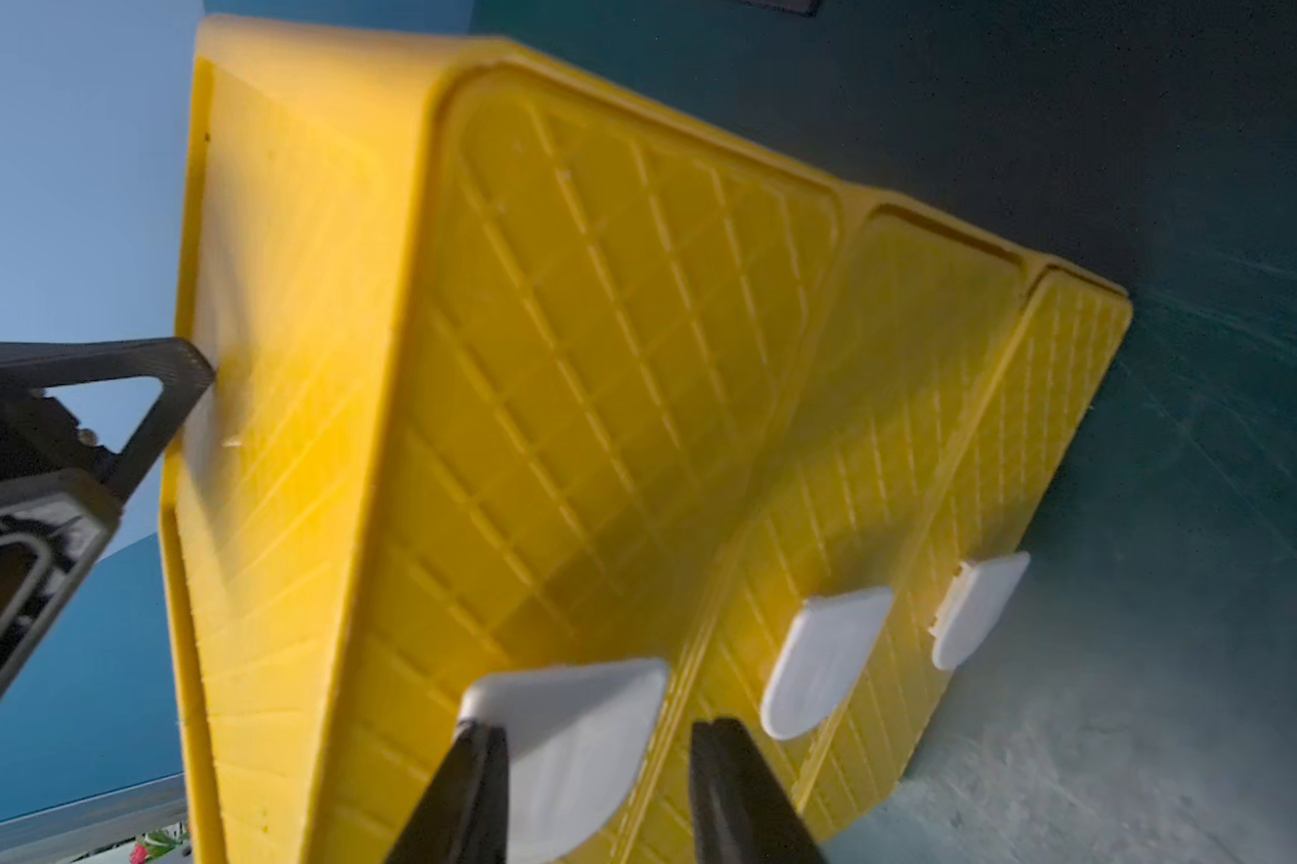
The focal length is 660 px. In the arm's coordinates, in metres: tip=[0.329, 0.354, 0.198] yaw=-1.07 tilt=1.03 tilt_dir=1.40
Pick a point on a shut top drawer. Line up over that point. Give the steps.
Shut top drawer: at (608, 349)
Where the gripper would land: (1072, 616)
Gap right in the image ~ 0.010 m (measured in the arm's xy plane; from this camera angle, the point appears left of the landing spot)
Gap up in the image ~ 0.056 m
Image right, in the arm's axes = (cos(yaw), sin(yaw)) = (cos(-1.07), sin(-1.07)) = (0.480, -0.877)
Image up, in the arm's axes = (-sin(yaw), cos(yaw)) = (0.877, 0.480)
Move = gap right * image right + gap up * image up = 0.010 * (0.480, -0.877) + 0.056 * (0.877, 0.480) = (0.054, 0.018) m
Target = tip + move = (0.329, 0.354) + (0.054, 0.018) = (0.383, 0.372) m
Length of the move = sqrt(0.054**2 + 0.018**2) = 0.057 m
Lined up before moving (within 0.02 m)? 0.057 >= 0.02, so no
